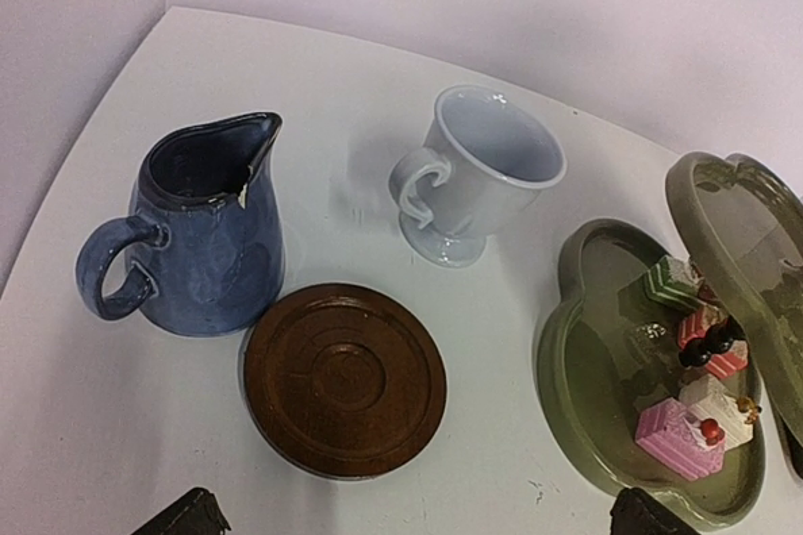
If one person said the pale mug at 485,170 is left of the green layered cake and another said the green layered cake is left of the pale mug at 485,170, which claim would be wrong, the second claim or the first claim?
the second claim
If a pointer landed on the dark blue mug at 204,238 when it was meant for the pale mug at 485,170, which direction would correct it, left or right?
right
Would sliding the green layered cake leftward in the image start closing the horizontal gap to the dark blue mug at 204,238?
yes
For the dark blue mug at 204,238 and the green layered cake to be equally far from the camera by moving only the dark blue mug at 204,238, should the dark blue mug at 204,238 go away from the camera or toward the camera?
away from the camera
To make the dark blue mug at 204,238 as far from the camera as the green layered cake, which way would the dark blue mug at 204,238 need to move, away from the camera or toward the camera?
away from the camera
